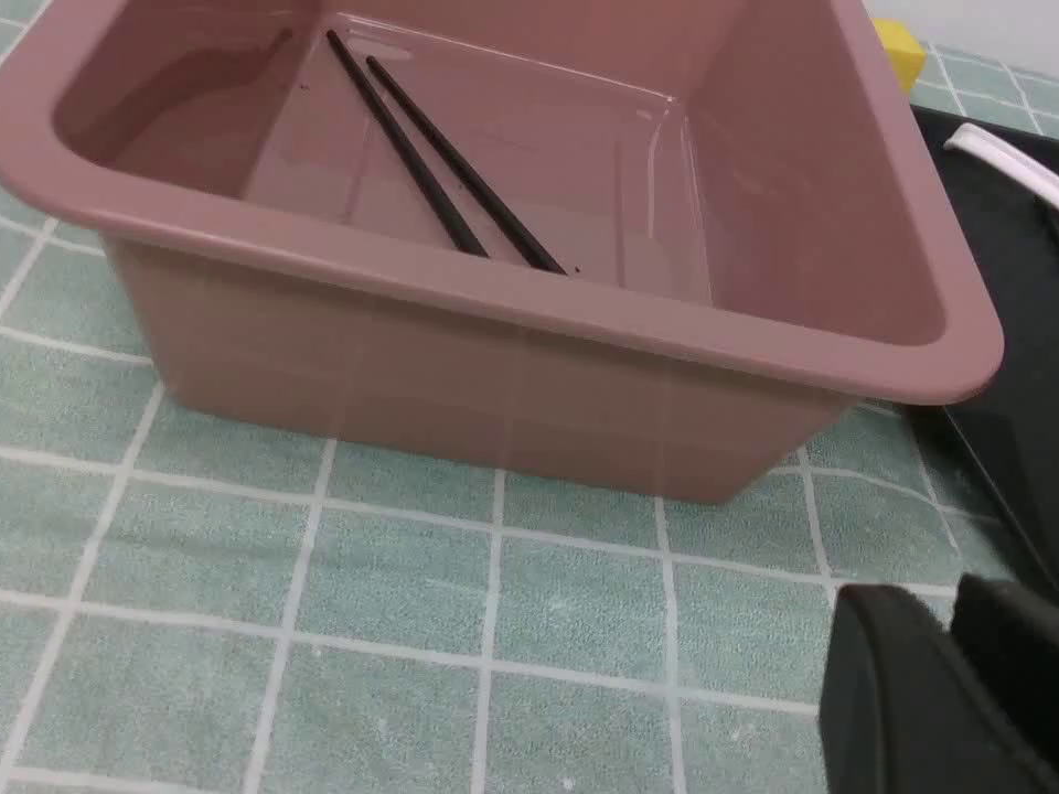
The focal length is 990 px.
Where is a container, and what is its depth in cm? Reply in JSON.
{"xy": [684, 128], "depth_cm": 44.6}
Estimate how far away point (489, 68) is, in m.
0.435
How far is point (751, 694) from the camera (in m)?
0.253
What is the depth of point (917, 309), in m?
0.250
